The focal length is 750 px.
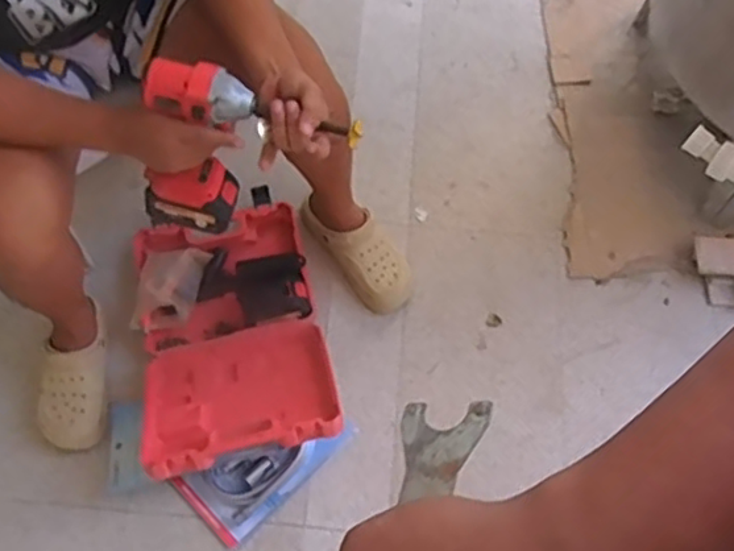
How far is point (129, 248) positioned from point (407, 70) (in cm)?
71.8

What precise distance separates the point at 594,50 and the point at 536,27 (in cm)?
14.4

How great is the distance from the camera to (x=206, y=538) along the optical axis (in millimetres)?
1214

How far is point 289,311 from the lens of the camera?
4.361ft

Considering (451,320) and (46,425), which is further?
(451,320)

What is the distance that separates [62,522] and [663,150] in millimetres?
1322

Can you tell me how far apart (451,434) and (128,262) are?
4.041 ft

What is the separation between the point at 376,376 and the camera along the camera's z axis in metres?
1.37

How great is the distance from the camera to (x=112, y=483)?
122.6 cm

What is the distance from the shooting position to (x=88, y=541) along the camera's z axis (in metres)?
1.21

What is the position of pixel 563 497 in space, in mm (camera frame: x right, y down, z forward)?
(70, 79, 268)

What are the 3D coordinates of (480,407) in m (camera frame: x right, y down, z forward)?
(0.054, 0.063, 0.357)

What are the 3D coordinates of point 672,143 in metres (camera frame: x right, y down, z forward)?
(0.628, -0.272, 1.548)

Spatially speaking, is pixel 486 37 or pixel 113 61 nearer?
pixel 113 61

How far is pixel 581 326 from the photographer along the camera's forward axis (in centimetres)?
141.7

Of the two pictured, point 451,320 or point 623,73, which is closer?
point 451,320

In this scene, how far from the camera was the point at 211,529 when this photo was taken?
1217 millimetres

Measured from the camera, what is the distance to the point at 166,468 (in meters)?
1.11

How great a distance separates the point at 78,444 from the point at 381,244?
625 mm

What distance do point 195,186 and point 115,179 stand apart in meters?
0.53

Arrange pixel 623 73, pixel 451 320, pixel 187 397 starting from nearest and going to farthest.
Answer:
1. pixel 187 397
2. pixel 451 320
3. pixel 623 73

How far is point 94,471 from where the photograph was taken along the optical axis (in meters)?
1.23

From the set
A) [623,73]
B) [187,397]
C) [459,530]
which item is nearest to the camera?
[459,530]
